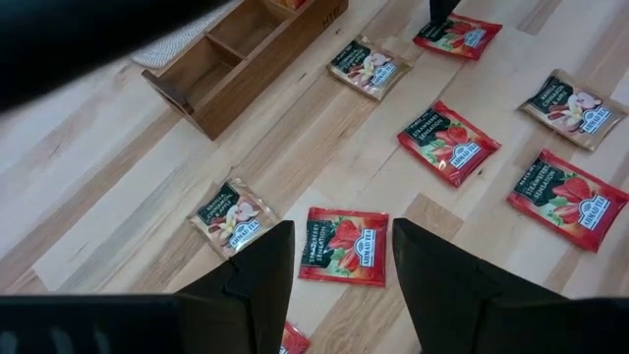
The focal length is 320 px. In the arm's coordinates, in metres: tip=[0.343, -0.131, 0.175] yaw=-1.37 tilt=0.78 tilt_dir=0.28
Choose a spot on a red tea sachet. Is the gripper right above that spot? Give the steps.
Red tea sachet: at (343, 245)
Spot straight below the gripper: (345, 290)
Gap right in the picture ~ -0.001 m
Gap up in the picture ~ 0.038 m
Picture right, in the arm's axes = (cos(yaw), sin(yaw)) = (cos(-1.37), sin(-1.37)) = (0.199, -0.980)
Picture up, in the arm's axes = (-sin(yaw), cos(yaw)) = (0.980, 0.199)
Move = gap right * picture right + gap up * picture up = -0.001 * (0.199, -0.980) + 0.038 * (0.980, 0.199) = (0.037, 0.009) m
Goal = tip + move = (0.343, -0.131) + (0.037, 0.009) = (0.380, -0.122) m
Length of the move = sqrt(0.037**2 + 0.009**2) = 0.038 m
Lined up (within 0.02 m)? 0.038 >= 0.02, so no
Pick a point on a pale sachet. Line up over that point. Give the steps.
Pale sachet: at (233, 216)
Spot straight below the gripper: (345, 290)
Gap right in the picture ~ -0.106 m
Gap up in the picture ~ 0.067 m
Picture right, in the arm's axes = (cos(yaw), sin(yaw)) = (cos(-1.37), sin(-1.37)) = (0.199, -0.980)
Picture up, in the arm's axes = (-sin(yaw), cos(yaw)) = (0.980, 0.199)
Move = gap right * picture right + gap up * picture up = -0.106 * (0.199, -0.980) + 0.067 * (0.980, 0.199) = (0.045, 0.117) m
Goal = tip + move = (0.343, -0.131) + (0.045, 0.117) = (0.388, -0.014) m
Length of the move = sqrt(0.045**2 + 0.117**2) = 0.125 m
Lined up before the move (within 0.02 m)? 0.125 >= 0.02, so no
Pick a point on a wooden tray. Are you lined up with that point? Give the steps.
Wooden tray: at (236, 60)
Spot straight below the gripper: (345, 290)
Gap right in the picture ~ -0.111 m
Gap up in the picture ~ 0.240 m
Picture right, in the arm's axes = (cos(yaw), sin(yaw)) = (cos(-1.37), sin(-1.37)) = (0.199, -0.980)
Picture up, in the arm's axes = (-sin(yaw), cos(yaw)) = (0.980, 0.199)
Move = gap right * picture right + gap up * picture up = -0.111 * (0.199, -0.980) + 0.240 * (0.980, 0.199) = (0.213, 0.157) m
Goal = tip + move = (0.343, -0.131) + (0.213, 0.157) = (0.556, 0.026) m
Length of the move = sqrt(0.213**2 + 0.157**2) = 0.265 m
Lined up (within 0.02 m)? 0.265 >= 0.02, so no
